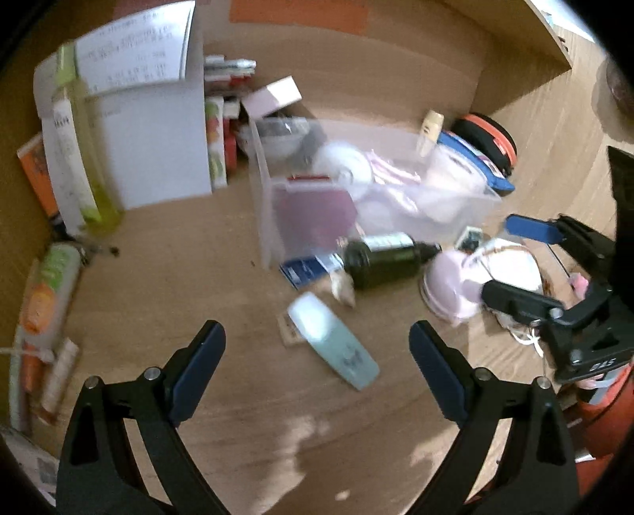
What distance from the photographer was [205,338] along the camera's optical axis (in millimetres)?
86

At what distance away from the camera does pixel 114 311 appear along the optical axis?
139 millimetres

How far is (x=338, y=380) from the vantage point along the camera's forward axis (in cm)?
14.2

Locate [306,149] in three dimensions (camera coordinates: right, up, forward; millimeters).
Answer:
(-17, 135, 286)

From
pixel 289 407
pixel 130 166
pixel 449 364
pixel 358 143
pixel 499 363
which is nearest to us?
pixel 449 364

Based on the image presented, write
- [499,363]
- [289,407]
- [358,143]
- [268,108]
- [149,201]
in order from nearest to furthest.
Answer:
[289,407], [499,363], [149,201], [268,108], [358,143]

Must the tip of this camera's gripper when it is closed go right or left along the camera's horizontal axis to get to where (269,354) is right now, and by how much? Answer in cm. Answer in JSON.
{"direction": "left", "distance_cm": 3.3}

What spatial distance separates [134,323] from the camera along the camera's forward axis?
138 millimetres

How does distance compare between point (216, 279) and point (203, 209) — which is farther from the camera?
point (203, 209)

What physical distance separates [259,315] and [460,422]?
0.465 ft

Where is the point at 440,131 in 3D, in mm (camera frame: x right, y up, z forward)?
(241, 254, 401)

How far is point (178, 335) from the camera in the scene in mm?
142

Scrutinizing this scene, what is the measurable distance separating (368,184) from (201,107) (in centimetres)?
17.6

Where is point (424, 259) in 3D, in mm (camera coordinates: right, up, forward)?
(90, -2, 198)

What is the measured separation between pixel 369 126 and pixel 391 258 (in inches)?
7.78

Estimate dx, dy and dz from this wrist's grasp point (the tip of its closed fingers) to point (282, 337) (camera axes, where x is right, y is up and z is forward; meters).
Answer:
(-0.025, -0.019, 0.027)

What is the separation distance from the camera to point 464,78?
35.1cm

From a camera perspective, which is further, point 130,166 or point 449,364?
point 130,166

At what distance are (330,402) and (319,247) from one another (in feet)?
0.382

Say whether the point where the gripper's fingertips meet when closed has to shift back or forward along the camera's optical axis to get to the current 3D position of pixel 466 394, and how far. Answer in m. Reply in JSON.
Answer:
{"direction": "back", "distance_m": 0.074}

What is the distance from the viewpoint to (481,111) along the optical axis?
38.4 centimetres

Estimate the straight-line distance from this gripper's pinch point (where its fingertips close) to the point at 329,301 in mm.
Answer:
53

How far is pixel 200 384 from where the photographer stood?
7.4 cm

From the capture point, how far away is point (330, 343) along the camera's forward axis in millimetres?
139

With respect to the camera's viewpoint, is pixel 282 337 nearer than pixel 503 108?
Yes

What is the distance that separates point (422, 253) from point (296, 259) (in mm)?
106

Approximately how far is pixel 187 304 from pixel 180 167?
0.151 m
